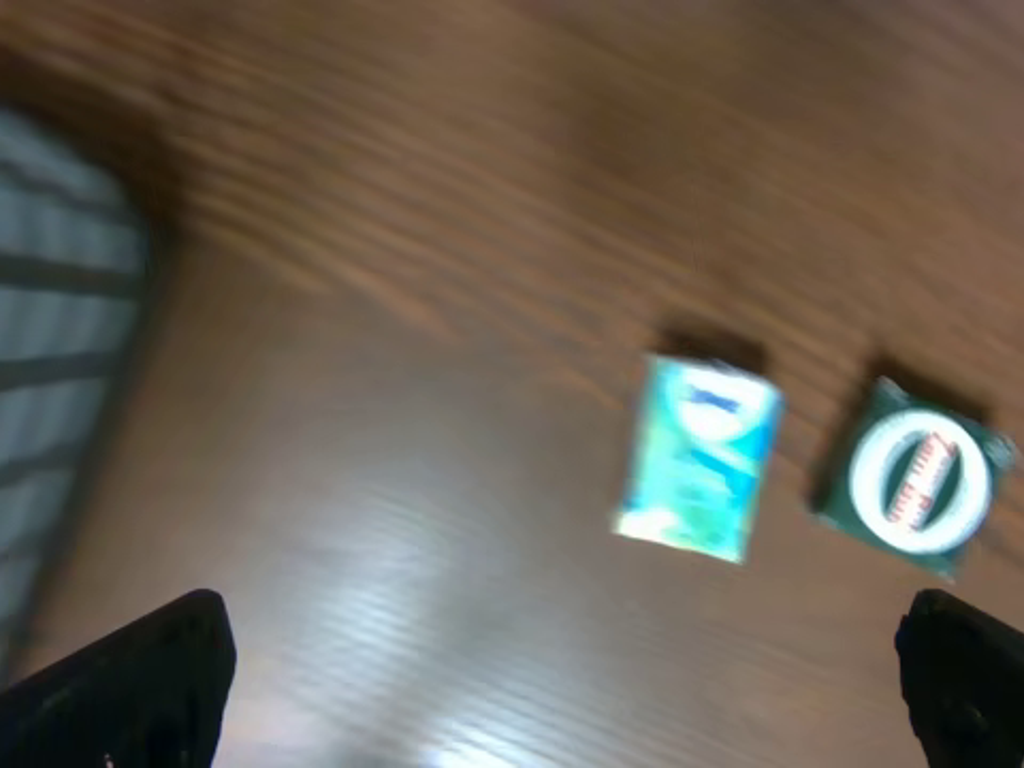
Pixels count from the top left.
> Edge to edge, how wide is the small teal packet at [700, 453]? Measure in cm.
about 5.5 centimetres
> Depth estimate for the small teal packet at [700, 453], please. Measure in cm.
about 27.7 centimetres
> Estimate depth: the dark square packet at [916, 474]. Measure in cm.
about 28.4 centimetres
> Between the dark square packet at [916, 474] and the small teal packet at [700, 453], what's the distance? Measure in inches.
about 3.6 inches
